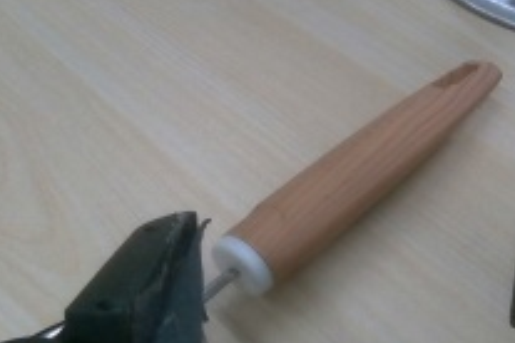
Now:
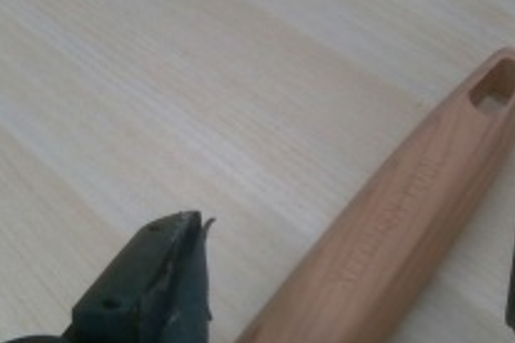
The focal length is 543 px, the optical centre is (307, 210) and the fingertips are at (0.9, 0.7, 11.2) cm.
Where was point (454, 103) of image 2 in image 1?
[426, 93]
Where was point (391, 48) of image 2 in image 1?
[390, 59]
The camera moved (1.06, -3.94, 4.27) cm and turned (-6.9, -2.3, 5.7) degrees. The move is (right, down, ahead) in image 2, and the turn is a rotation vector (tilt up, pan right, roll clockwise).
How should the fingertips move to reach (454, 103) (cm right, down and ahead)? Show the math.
Same point in image 1: (426, 93)
Lens distortion: small
Corrected for the turn = (426, 93) rotated by (6.9, 2.3, -5.7) degrees = (438, 8)
Parallax in y = 8 - 103 = -95 px
Pixels from centre = 8 - 210 = -202 px
Depth = (focal length * move down - pixels from centre * move ahead) / parallax = (543 * (-3.94) - (-202) * 4.27) / (-95) = (-2139.42 - (-862.54)) / (-95) = -1276.88 / (-95) = 13.4 cm
Right of the camera = (x - centre x) * depth / focal length = (454 - 307) * 13.4 / 543 = 3.6 cm
Down from the camera = (y - centre y) * depth / focal length = (103 - 210) * 13.4 / 543 = -2.6 cm
Offset = (right, down, depth) - fingertips = (3.6, -2.6, 13.4) - (0.9, 0.7, 11.2) = (2.7, -3.3, 2.2) cm
If I closed now, would that point be between the fingertips? no
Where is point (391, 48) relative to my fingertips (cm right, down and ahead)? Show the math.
Same point in image 1: (390, 59)
Lens distortion: small
Corrected for the turn = (390, 59) rotated by (6.9, 2.3, -5.7) degrees = (397, -25)
Parallax in y = -25 - 48 = -73 px
Pixels from centre = -25 - 210 = -235 px
Depth = (focal length * move down - pixels from centre * move ahead) / parallax = (543 * (-3.94) - (-235) * 4.27) / (-73) = (-2139.42 - (-1003.45)) / (-73) = -1135.97 / (-73) = 15.6 cm
Right of the camera = (x - centre x) * depth / focal length = (391 - 307) * 15.6 / 543 = 2.4 cm
Down from the camera = (y - centre y) * depth / focal length = (48 - 210) * 15.6 / 543 = -4.7 cm
Offset = (right, down, depth) - fingertips = (2.4, -4.7, 15.6) - (0.9, 0.7, 11.2) = (1.5, -5.4, 4.4) cm
If I closed now, would that point be between the fingertips? no
